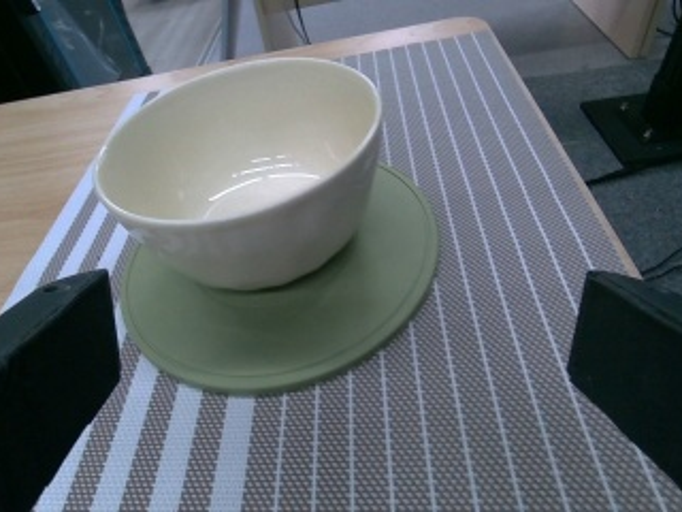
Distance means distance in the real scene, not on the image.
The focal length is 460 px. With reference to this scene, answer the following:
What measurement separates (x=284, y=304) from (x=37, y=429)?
0.144 m

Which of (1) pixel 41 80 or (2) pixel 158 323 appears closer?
(2) pixel 158 323

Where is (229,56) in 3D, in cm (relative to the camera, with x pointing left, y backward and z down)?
(41.7, -168.7, -74.0)

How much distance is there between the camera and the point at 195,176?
0.782 ft

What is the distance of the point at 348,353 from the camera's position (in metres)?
0.184

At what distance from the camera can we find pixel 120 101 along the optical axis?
39.6cm

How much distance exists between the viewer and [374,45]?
387mm

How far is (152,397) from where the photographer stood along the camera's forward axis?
0.613 feet

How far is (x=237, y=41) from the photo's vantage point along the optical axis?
1.827 metres

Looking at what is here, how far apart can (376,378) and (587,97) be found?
1553 mm

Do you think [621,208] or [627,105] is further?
[627,105]

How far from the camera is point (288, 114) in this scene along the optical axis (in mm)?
236

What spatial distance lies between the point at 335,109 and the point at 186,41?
2.426 m

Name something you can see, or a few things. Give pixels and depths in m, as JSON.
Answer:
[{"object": "cream bowl", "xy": [241, 169], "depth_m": 0.251}, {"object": "grey striped placemat", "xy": [495, 408], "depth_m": 0.166}, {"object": "round green coaster", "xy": [301, 321], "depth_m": 0.198}]

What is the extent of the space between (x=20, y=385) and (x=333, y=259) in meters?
0.166

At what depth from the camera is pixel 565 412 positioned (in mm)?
162

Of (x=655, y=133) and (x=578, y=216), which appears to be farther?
(x=655, y=133)

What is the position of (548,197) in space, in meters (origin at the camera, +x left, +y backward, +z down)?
(-0.101, -0.234, -0.029)
